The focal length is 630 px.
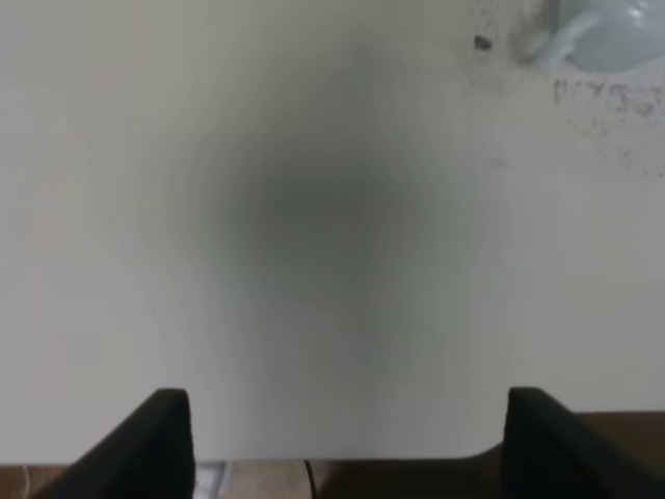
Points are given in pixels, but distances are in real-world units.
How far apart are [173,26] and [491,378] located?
0.914ft

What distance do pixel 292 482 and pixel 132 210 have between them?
0.176m

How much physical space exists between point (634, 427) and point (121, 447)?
1.132 ft

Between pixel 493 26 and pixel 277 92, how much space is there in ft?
0.461

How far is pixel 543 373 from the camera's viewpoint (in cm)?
36.6

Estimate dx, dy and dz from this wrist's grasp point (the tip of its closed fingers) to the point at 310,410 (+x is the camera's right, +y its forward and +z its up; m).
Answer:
(-0.019, 0.228, -0.056)

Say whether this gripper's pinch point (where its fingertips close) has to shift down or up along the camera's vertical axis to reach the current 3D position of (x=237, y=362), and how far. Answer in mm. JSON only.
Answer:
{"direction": "down", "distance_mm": 30}

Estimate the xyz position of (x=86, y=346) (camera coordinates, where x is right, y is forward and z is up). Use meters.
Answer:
(-0.137, 0.346, -0.050)

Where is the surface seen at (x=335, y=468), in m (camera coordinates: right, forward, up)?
(-0.002, 0.348, -0.117)

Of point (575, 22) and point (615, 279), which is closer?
point (575, 22)

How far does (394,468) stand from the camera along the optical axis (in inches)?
13.82

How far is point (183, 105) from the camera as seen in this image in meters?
0.371

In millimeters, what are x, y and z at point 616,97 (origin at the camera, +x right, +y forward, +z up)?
(172, 395, 97)

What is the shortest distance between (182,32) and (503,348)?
265 millimetres

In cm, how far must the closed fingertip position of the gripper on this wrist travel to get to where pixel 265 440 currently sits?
23.8

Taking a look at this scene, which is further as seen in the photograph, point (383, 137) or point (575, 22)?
point (383, 137)

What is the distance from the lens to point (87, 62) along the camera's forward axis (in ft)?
1.217

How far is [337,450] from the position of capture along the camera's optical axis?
0.350 metres

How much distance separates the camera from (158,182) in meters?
0.364

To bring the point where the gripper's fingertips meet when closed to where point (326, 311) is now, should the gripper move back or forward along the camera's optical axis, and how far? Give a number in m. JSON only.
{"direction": "forward", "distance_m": 0.238}

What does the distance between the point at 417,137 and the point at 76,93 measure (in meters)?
0.201

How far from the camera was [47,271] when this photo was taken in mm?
351

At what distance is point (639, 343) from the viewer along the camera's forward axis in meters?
0.373

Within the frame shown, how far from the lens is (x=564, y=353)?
1.209 feet
